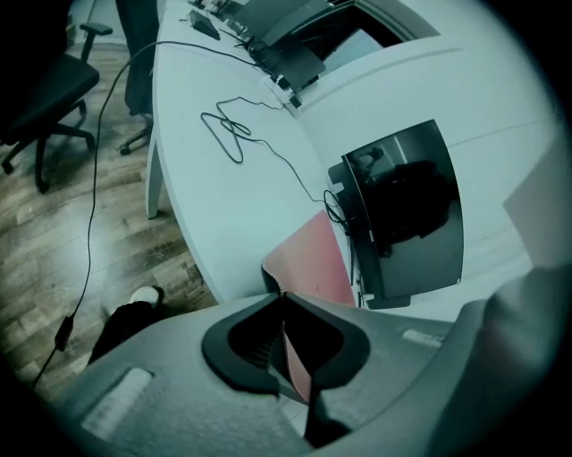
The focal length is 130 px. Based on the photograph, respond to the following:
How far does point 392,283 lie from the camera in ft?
1.469

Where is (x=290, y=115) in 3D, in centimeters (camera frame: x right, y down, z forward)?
(2.7, -47.8, 48.2)

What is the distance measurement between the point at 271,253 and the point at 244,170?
13.0 centimetres

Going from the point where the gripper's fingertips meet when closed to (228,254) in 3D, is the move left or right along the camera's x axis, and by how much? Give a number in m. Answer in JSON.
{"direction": "left", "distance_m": 0.070}

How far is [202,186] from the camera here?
0.445 feet

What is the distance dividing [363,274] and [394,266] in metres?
0.207

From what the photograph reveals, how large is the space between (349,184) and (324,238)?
1.042ft

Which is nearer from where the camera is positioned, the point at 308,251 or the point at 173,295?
the point at 308,251

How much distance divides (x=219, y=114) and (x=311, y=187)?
0.295 meters

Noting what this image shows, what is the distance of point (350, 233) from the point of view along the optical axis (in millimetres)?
571

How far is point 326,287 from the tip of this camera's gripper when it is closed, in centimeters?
23.1

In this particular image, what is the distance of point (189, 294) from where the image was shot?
657 millimetres

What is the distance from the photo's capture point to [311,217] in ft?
1.086

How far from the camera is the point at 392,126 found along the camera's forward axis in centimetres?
43.5

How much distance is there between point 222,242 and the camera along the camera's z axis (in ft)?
0.456

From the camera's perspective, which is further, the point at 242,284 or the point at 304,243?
the point at 304,243

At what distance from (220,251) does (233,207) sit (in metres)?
0.058

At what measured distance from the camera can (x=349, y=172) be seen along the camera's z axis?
0.434m

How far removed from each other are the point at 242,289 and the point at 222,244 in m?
0.056

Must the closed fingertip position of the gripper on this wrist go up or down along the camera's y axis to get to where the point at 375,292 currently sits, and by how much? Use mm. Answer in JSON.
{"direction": "down", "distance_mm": 298}

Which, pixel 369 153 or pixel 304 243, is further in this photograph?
pixel 369 153

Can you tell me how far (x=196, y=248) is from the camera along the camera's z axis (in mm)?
115

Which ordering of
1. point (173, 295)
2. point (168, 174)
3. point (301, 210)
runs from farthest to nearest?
point (173, 295)
point (301, 210)
point (168, 174)

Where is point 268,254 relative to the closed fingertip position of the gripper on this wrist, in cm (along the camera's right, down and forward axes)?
(-3.0, -1.5, 7.3)

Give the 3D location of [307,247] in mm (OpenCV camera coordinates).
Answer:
(48, 43, 276)

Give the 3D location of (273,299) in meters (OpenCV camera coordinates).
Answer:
(-0.009, 0.054, 0.093)

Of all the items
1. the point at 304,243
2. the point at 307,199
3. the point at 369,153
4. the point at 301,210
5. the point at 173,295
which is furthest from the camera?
the point at 173,295
